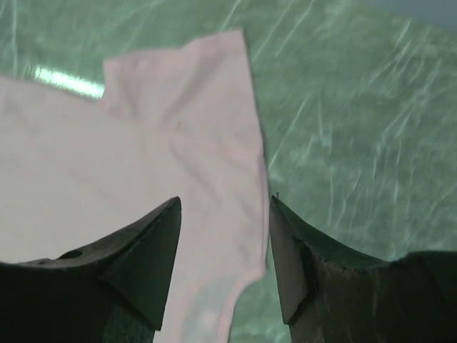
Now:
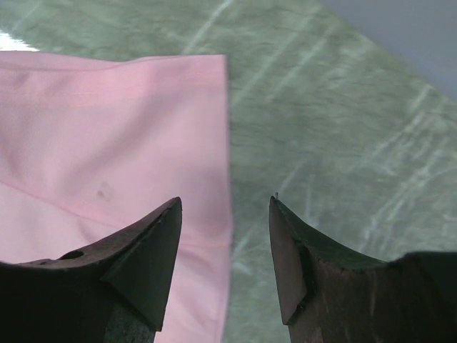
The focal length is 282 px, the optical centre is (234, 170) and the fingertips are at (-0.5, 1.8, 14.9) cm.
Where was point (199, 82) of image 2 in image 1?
[228, 49]
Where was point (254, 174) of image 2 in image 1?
[275, 107]
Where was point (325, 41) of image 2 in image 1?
[312, 7]
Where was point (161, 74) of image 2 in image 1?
[204, 48]
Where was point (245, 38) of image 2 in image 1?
[255, 18]
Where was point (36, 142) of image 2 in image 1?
[144, 97]
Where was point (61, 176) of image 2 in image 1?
[158, 115]
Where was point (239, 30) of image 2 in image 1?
[250, 14]
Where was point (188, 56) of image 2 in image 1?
[220, 34]
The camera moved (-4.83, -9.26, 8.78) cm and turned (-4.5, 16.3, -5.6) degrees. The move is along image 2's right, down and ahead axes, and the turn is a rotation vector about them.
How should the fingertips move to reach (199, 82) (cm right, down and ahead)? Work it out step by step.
Same point in image 1: (228, 49)
Lens distortion: small
With the camera's turn undone = (228, 49) rotated by (4.5, -16.3, 5.6) degrees = (158, 12)
Disparity in y = 12 − 82 = -70 px
Pixels from centre = 12 − 170 = -158 px
Depth = (focal length × move down − pixels from centre × move ahead) / disparity = (282 × (-9.26) − (-158) × 8.78) / (-70) = (-2611.32 − (-1387.24)) / (-70) = -1224.08 / (-70) = 17.5 cm
Right of the camera = (x − centre x) × depth / focal length = (199 − 234) × 17.5 / 282 = -2.2 cm
Down from the camera = (y − centre y) × depth / focal length = (82 − 170) × 17.5 / 282 = -5.5 cm
Offset = (right, down, depth) − fingertips = (-2.2, -5.5, 17.5) − (-0.5, 1.8, 14.9) = (-1.7, -7.3, 2.6) cm
Between the fingers? no
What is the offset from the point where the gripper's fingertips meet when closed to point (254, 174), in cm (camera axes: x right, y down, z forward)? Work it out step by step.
Same point in image 1: (275, 107)
Lens distortion: small
With the camera's turn undone = (275, 107) rotated by (4.5, -16.3, 5.6) degrees = (202, 84)
Disparity in y = 84 − 174 = -90 px
Pixels from centre = 84 − 170 = -86 px
Depth = (focal length × move down − pixels from centre × move ahead) / disparity = (282 × (-9.26) − (-86) × 8.78) / (-90) = (-2611.32 − (-755.08)) / (-90) = -1856.24 / (-90) = 20.6 cm
Right of the camera = (x − centre x) × depth / focal length = (254 − 234) × 20.6 / 282 = 1.5 cm
Down from the camera = (y − centre y) × depth / focal length = (174 − 170) × 20.6 / 282 = 0.3 cm
Offset = (right, down, depth) − fingertips = (1.5, 0.3, 20.6) − (-0.5, 1.8, 14.9) = (2.0, -1.5, 5.7) cm
Between the fingers? no
